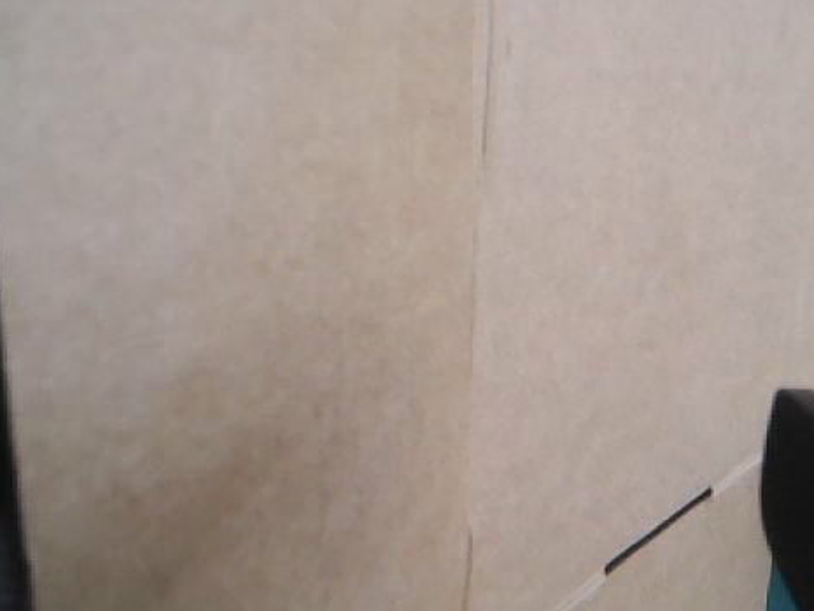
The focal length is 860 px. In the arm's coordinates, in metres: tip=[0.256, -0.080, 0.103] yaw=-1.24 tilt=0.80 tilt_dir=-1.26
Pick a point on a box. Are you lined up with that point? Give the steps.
Box: at (324, 209)
Where the gripper would land, going straight down: (292, 375)
Error right in the image ≈ 0.010 m
Error up in the image ≈ 0.026 m
Image right, in the arm's axes = (cos(yaw), sin(yaw)) = (cos(-1.24), sin(-1.24)) = (0.325, -0.946)
Image up, in the arm's axes = (-sin(yaw), cos(yaw)) = (0.946, 0.325)
Move = error right * image right + error up * image up = 0.010 * (0.325, -0.946) + 0.026 * (0.946, 0.325) = (0.028, -0.001) m
New position = tip + move = (0.256, -0.080) + (0.028, -0.001) = (0.284, -0.081) m
Length of the move = sqrt(0.028^2 + (-0.001)^2) = 0.028 m
Lined up (within 0.02 m)? 0.028 >= 0.02, so no
